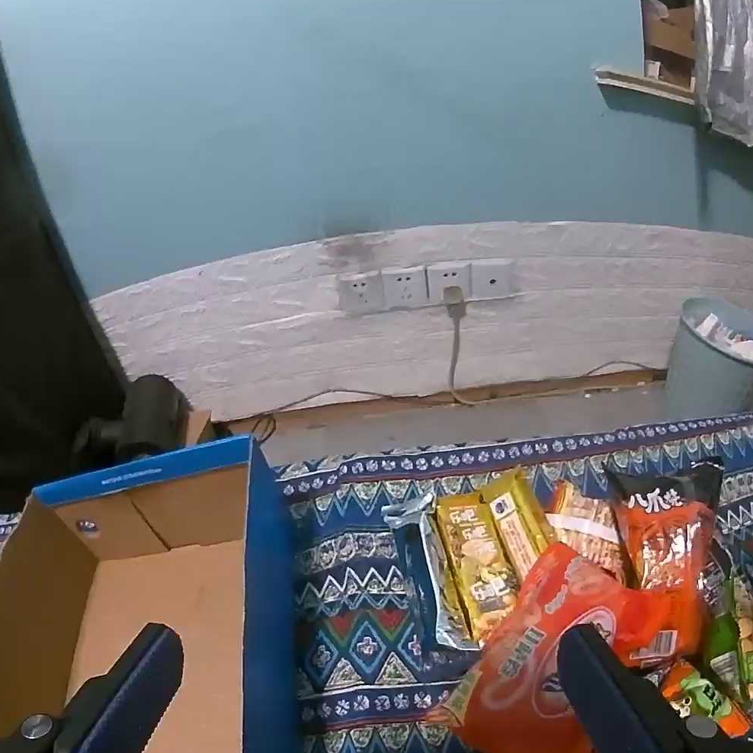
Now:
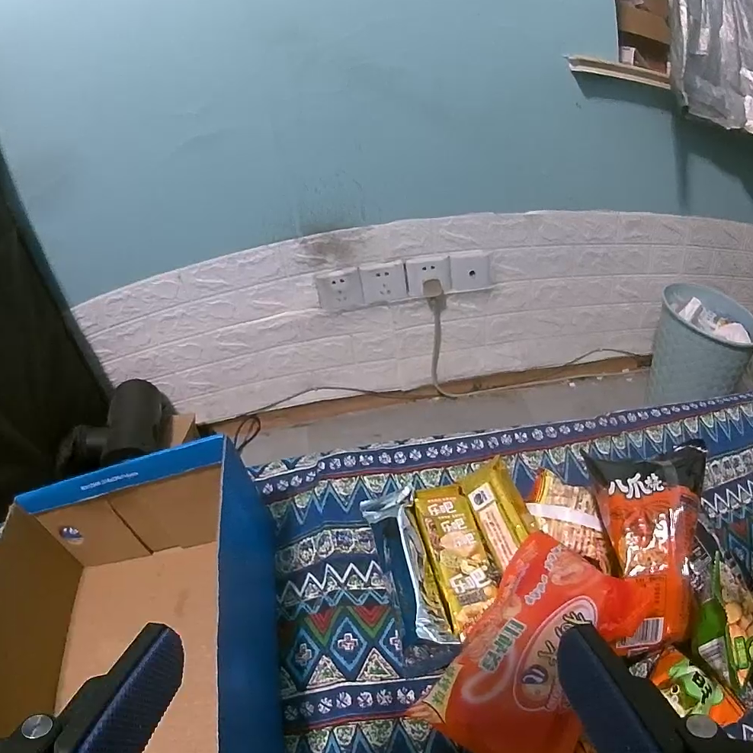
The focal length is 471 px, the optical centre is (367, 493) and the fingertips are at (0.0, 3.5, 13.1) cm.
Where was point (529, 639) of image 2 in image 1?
[549, 647]
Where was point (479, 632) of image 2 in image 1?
[498, 639]
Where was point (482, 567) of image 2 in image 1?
[502, 575]
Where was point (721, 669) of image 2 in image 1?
[732, 682]
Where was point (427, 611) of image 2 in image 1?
[448, 617]
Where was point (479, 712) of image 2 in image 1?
[498, 718]
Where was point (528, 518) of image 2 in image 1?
[548, 528]
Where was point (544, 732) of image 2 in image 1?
[562, 739]
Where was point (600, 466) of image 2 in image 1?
[620, 480]
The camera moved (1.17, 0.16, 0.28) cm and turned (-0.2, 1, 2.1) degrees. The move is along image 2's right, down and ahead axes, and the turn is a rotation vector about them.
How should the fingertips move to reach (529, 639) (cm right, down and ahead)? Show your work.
Match in image 1: (549, 647)
Lens distortion: too large to triangulate
Estimated depth ≈ 24.3 cm
Right of the camera ≈ 9.0 cm
Down from the camera ≈ 8.1 cm
From the fingertips = (right, down, depth) - fingertips = (9.0, 8.1, 24.3) - (0.0, 3.5, 13.1) = (9.0, 4.6, 11.2) cm
Between the fingers? no
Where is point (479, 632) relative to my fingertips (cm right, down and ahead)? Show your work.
Match in image 1: (498, 639)
Lens distortion: too large to triangulate
Estimated depth ≈ 28.3 cm
Right of the camera ≈ 7.0 cm
Down from the camera ≈ 8.8 cm
From the fingertips = (right, down, depth) - fingertips = (7.0, 8.8, 28.3) - (0.0, 3.5, 13.1) = (7.0, 5.3, 15.2) cm
Between the fingers? no
